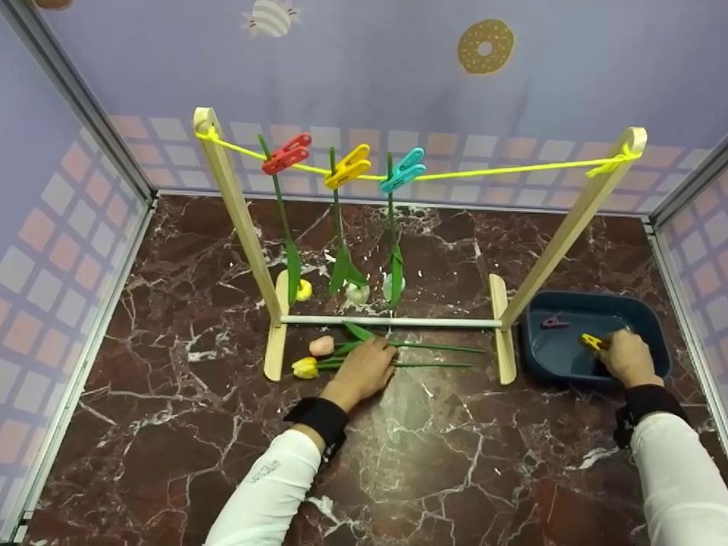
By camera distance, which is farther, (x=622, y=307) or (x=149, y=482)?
(x=622, y=307)

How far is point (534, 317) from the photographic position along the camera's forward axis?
76.3 cm

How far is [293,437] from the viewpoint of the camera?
0.499m

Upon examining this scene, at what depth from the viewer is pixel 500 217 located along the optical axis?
0.897 metres

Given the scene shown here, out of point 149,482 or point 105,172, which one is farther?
point 105,172

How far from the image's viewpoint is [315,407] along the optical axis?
553 mm

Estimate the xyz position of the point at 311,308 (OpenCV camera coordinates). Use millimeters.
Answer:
(-103, 69, 788)

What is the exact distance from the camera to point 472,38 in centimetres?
62.9

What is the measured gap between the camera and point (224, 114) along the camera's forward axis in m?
0.780

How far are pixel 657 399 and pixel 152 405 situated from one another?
2.574 feet

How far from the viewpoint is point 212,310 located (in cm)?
78.0

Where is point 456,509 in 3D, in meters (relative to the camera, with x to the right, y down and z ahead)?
(0.145, 0.369, 0.608)

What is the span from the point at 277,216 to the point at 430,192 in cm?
35.4

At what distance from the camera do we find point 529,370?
28.37 inches

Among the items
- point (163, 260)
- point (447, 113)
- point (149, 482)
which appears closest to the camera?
point (149, 482)

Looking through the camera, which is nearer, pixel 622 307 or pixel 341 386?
pixel 341 386

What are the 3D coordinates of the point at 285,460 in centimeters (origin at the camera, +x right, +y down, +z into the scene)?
(-9.2, 22.0, 46.6)

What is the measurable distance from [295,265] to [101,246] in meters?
0.394

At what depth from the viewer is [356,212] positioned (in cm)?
90.4

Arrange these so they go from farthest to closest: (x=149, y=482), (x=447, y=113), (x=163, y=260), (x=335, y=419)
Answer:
(x=163, y=260) → (x=447, y=113) → (x=149, y=482) → (x=335, y=419)

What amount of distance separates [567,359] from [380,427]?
0.369m

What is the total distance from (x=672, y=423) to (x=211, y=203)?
92.6 centimetres

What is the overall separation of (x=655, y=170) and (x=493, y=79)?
437 mm
